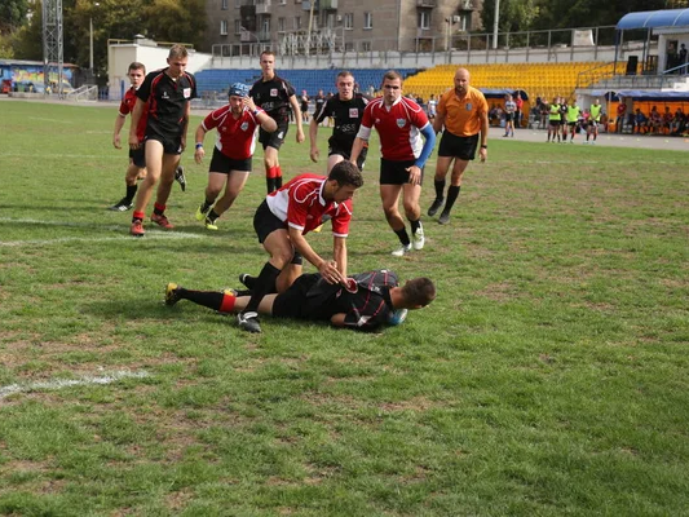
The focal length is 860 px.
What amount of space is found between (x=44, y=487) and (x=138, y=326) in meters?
2.62

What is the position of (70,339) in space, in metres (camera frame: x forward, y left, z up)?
(6.09, 1.93, -0.57)

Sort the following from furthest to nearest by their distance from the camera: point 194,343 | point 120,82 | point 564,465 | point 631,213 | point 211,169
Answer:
1. point 120,82
2. point 631,213
3. point 211,169
4. point 194,343
5. point 564,465

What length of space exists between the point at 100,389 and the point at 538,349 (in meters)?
3.05

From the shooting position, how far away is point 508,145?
103 ft

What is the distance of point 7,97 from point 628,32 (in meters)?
54.8

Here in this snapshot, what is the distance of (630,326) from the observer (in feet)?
22.8

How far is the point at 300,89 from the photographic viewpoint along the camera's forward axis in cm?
6845

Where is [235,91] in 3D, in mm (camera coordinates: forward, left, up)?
(10278, 1292, 1992)

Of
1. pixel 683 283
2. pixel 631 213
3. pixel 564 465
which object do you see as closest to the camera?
pixel 564 465

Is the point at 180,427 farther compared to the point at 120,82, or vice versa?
the point at 120,82

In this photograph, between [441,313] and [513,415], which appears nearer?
[513,415]

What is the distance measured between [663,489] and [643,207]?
1084 centimetres

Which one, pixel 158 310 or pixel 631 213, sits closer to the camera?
pixel 158 310

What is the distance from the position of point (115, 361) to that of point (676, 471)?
11.3 feet

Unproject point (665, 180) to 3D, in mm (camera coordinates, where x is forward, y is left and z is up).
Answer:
(18740, -6969, 1700)

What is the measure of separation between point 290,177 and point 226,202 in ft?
21.9

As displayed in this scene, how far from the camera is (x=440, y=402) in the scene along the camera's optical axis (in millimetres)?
5115

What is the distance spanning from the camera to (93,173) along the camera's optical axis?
16.8 m

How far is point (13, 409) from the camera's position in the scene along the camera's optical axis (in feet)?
15.6

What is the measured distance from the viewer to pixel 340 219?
6.66 m

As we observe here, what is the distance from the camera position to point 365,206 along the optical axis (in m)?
13.9

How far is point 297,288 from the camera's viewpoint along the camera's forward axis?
6.75 metres
